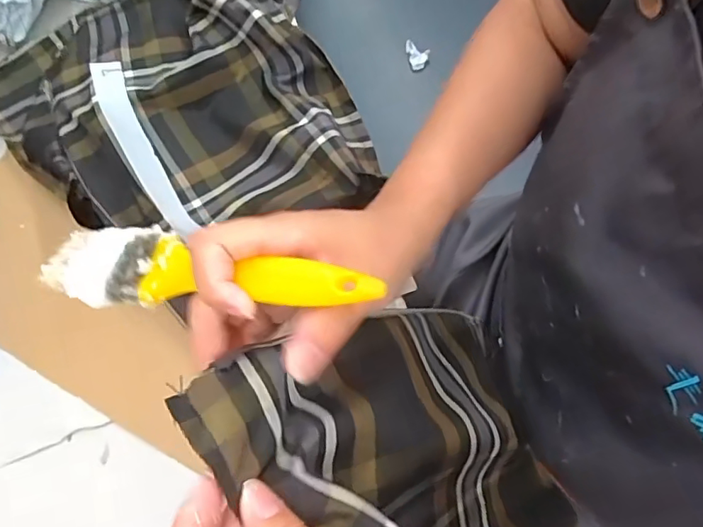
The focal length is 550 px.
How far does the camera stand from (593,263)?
0.927ft

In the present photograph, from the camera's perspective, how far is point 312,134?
422mm

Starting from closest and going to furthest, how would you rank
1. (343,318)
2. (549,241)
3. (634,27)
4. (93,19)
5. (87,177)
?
(343,318)
(634,27)
(549,241)
(87,177)
(93,19)

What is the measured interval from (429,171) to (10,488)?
0.42m

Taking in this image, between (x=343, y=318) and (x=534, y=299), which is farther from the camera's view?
(x=534, y=299)

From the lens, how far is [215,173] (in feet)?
1.47

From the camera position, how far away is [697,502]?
9.25 inches

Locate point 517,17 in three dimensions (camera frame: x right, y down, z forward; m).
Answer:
(0.106, -0.157, 0.351)

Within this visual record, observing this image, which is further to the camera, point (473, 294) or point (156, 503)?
point (473, 294)

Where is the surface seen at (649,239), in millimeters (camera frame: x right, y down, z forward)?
(135, -11, 250)

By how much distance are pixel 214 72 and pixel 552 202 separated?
29.5 cm

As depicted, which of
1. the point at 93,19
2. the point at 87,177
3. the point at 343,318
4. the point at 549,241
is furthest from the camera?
the point at 93,19

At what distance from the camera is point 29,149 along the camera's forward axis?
20.05 inches

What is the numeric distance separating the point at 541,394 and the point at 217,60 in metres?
0.36

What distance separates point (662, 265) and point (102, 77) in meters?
0.43

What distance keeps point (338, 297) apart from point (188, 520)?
3.87 inches

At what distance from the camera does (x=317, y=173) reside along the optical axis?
16.67 inches

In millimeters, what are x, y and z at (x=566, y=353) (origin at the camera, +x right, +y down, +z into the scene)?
(128, 54, 329)

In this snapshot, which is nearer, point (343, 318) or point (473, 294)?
point (343, 318)

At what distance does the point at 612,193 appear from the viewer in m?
0.27

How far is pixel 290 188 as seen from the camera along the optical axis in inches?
16.81

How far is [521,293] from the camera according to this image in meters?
0.39

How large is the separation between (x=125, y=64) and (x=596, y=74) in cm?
36.9
